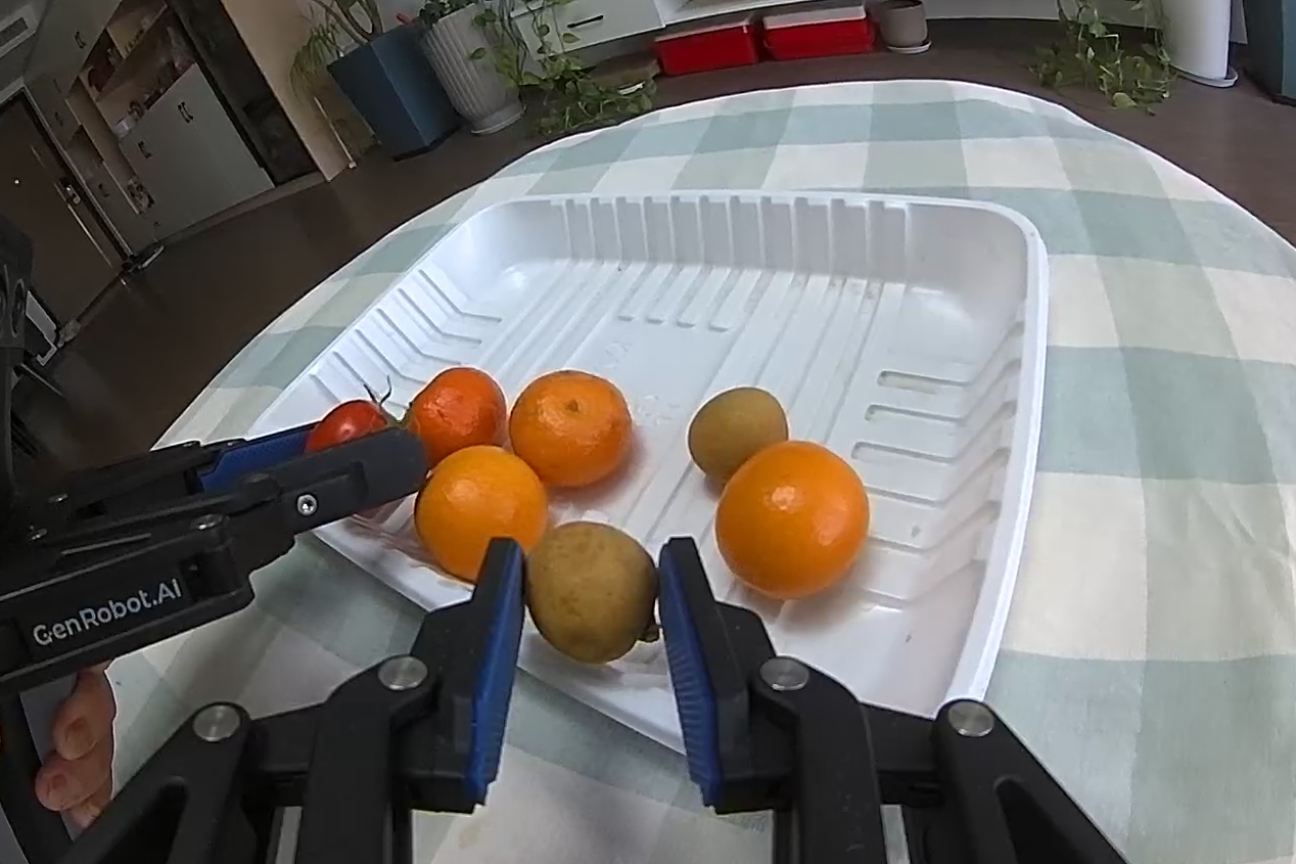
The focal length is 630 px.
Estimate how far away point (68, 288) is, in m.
3.727
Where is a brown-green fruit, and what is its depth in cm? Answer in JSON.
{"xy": [594, 581], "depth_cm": 11.1}
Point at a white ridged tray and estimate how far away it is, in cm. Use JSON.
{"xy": [889, 318], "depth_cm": 20.5}
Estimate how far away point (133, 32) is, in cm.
254.7
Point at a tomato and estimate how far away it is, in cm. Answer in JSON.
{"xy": [356, 419], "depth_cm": 17.2}
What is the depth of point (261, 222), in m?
2.917
